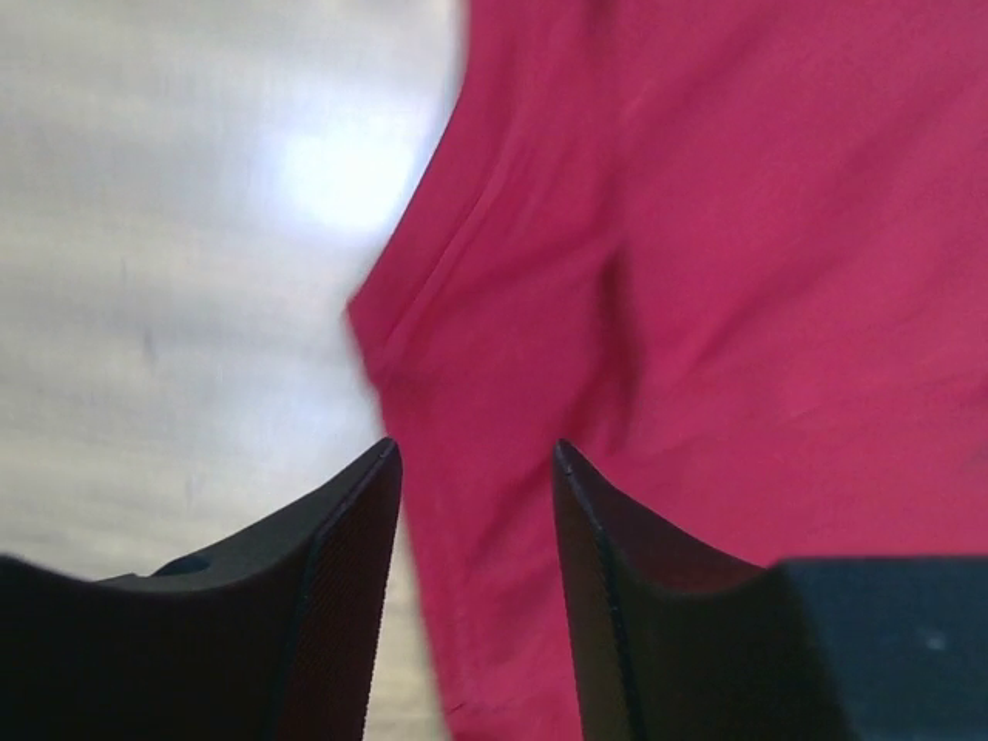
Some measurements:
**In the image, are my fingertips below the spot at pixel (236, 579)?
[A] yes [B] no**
B

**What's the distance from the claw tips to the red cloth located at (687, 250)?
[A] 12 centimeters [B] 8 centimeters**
A

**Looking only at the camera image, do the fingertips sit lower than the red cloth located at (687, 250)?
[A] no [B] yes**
B

